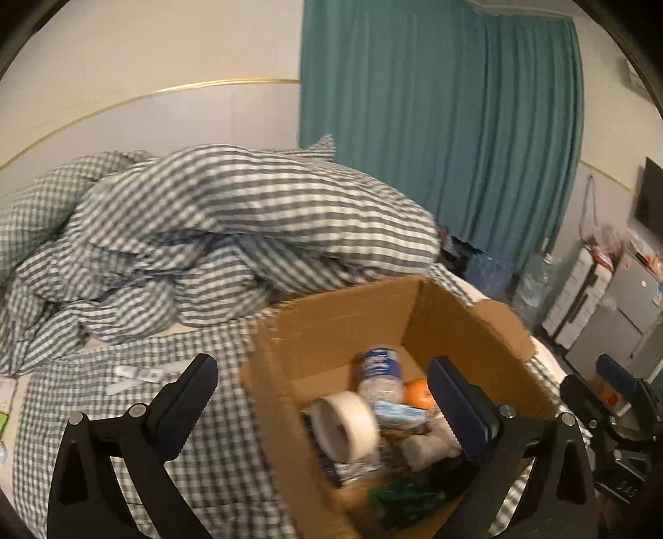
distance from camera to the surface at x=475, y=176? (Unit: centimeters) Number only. 182.4
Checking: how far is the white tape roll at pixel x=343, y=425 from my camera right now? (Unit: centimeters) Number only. 21.9
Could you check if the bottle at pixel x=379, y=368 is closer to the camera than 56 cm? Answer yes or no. yes
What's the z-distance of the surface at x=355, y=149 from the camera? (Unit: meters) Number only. 1.384
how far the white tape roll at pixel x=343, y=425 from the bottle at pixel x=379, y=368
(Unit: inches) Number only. 4.7
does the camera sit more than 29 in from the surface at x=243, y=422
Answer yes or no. no
